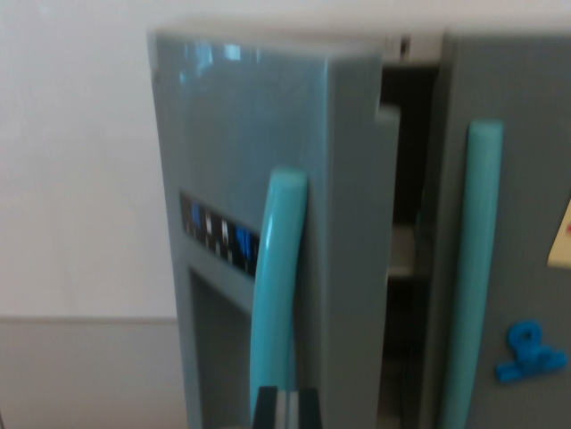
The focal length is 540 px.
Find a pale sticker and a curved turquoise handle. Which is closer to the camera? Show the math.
Pale sticker: at (558, 249), depth ≈ 37.9 cm
Curved turquoise handle: at (284, 214), depth ≈ 25.8 cm
Depths: 25.8 < 37.9
Closer: curved turquoise handle
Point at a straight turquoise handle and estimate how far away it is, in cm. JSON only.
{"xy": [484, 133], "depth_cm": 35.0}
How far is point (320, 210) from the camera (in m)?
0.257
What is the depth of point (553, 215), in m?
0.372
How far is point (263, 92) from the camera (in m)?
0.268
